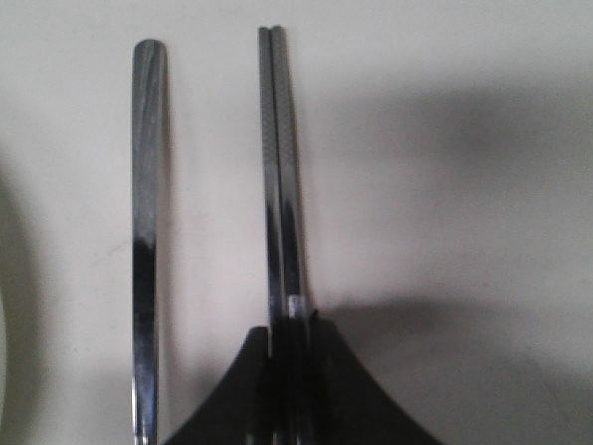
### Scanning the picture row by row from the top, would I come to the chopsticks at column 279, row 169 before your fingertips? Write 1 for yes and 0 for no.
1.

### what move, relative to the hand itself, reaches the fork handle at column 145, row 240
Left by 4.2 cm; up by 1.9 cm; forward by 2.9 cm.

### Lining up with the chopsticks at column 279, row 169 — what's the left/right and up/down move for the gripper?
Left by 0.4 cm; up by 3.8 cm.

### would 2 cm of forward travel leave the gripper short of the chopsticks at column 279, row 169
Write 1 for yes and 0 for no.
1

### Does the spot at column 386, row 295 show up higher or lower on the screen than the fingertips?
Higher.

